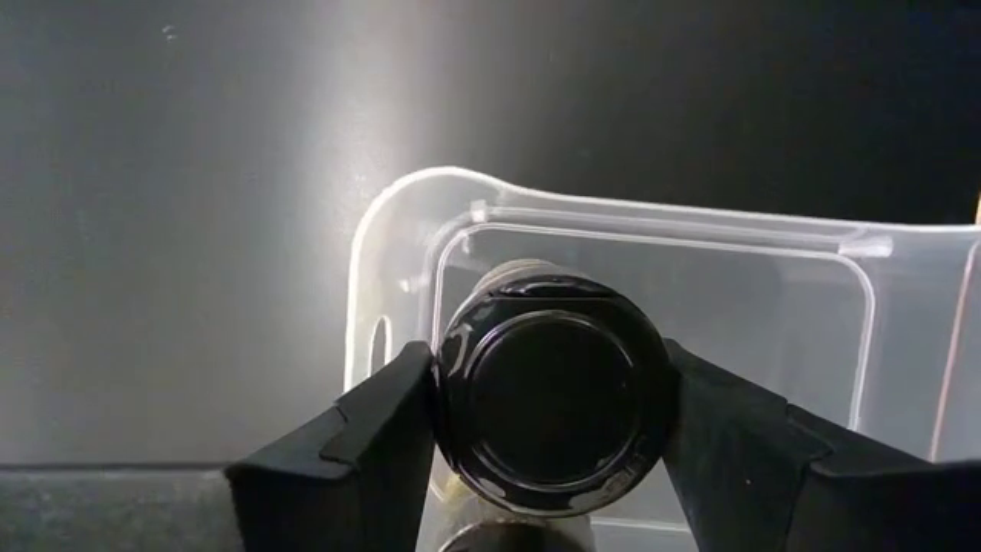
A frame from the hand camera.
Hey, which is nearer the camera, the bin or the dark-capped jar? dark-capped jar
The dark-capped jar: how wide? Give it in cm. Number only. 4.6
